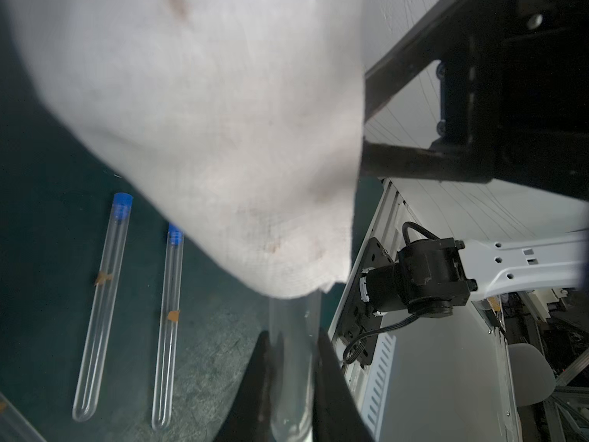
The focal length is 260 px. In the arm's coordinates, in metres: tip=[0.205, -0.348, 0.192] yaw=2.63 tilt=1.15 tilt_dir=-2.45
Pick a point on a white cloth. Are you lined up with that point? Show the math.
White cloth: at (201, 78)
Going straight down, the gripper lands at: (154, 364)
Error right in the picture: about -0.062 m (measured in the arm's xy plane; from this camera angle, the point appears right of the landing spot)
Error up in the picture: about 0.028 m
Picture right, in the arm's axes = (cos(yaw), sin(yaw)) = (cos(2.63), sin(2.63)) = (-0.872, 0.490)
Picture up, in the arm's axes = (-sin(yaw), cos(yaw)) = (-0.490, -0.872)
Move = error right * picture right + error up * picture up = -0.062 * (-0.872, 0.490) + 0.028 * (-0.490, -0.872) = (0.040, -0.055) m
New position = tip + move = (0.205, -0.348) + (0.040, -0.055) = (0.245, -0.403) m
Distance to move = sqrt(0.040^2 + (-0.055)^2) = 0.068 m
Lined up (within 0.02 m)? 0.068 >= 0.02, so no
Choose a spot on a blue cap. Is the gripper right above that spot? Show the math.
Blue cap: at (124, 199)
Going straight down, the gripper lands at: (154, 364)
Error right in the picture: about -0.060 m
Error up in the picture: about 0.121 m
Picture right, in the arm's axes = (cos(yaw), sin(yaw)) = (cos(2.63), sin(2.63)) = (-0.872, 0.490)
Picture up, in the arm's axes = (-sin(yaw), cos(yaw)) = (-0.490, -0.872)
Move = error right * picture right + error up * picture up = -0.060 * (-0.872, 0.490) + 0.121 * (-0.490, -0.872) = (-0.007, -0.135) m
New position = tip + move = (0.205, -0.348) + (-0.007, -0.135) = (0.198, -0.483) m
Distance to move = sqrt((-0.007)^2 + (-0.135)^2) = 0.135 m
Lined up (within 0.02 m)? 0.135 >= 0.02, so no
